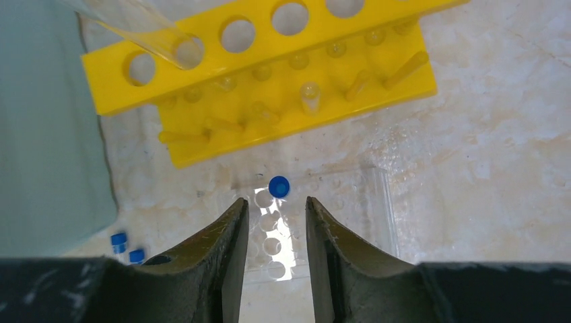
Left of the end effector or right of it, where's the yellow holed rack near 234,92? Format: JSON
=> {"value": "left"}
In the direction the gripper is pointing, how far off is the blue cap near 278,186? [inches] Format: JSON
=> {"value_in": 0.8}
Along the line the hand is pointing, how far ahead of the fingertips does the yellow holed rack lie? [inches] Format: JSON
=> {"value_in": 4.9}
